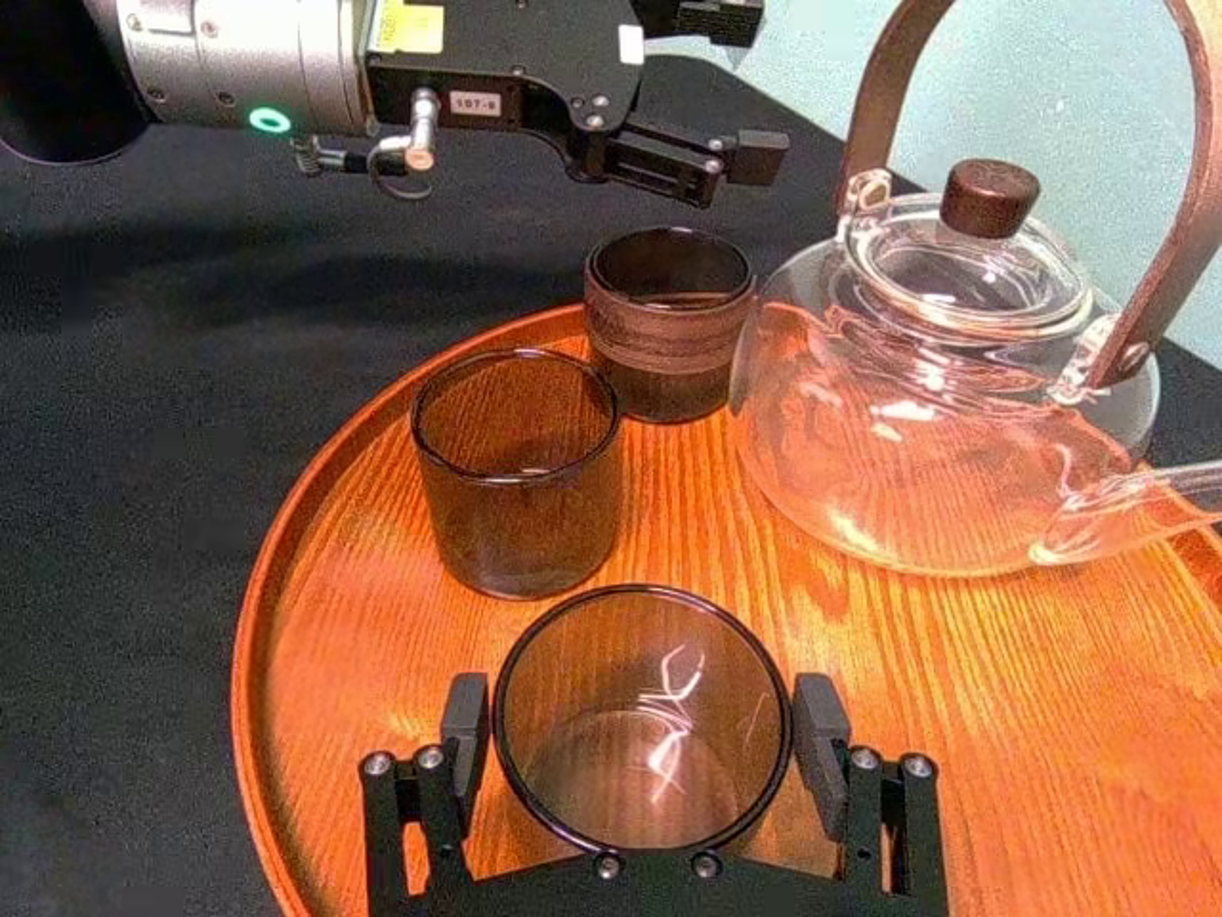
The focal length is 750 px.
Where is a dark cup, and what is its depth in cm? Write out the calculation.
Pixel: (516, 428)
Edge pixels: (516, 350), (516, 597)
Size in pixels = 597 − 350 = 247 px
Actual size ≈ 8.4 cm
Depth = focal length × actual size ÷ size in pixels = 750 × 8.4 ÷ 247 = 25.5 cm
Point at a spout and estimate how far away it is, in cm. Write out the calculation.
Pixel: (1127, 511)
Edge pixels: (1116, 477), (1136, 545)
Size in pixels = √((1136 − 1116)² + (545 − 477)²) = 71 px
Actual size ≈ 2.1 cm
Depth = focal length × actual size ÷ size in pixels = 750 × 2.1 ÷ 71 = 22.2 cm
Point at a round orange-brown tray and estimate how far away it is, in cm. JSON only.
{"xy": [1058, 688], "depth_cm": 23.2}
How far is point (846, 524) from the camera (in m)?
0.25
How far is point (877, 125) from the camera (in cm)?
26.3
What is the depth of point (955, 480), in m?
0.23
